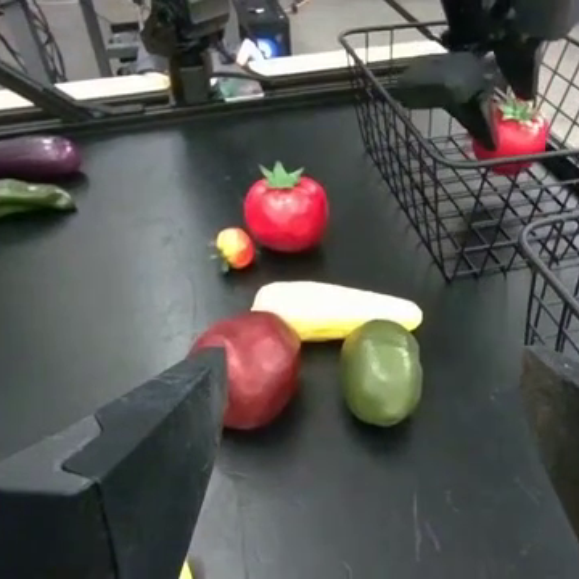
Q1. Sideways distance, fingertips to the red tomato at column 287, row 201? (in cm) Just the number. Count left as positive.
A1. 5.1

Q2. From the tips of the fingers, how far forward along the approach axis is the avocado? (in cm) Just the number.
A2. 18.4

Q3. Please estimate how far the red tomato at column 287, row 201 lies ahead of the gripper tips along its pointing axis. (in cm) Just the number.
A3. 32.1

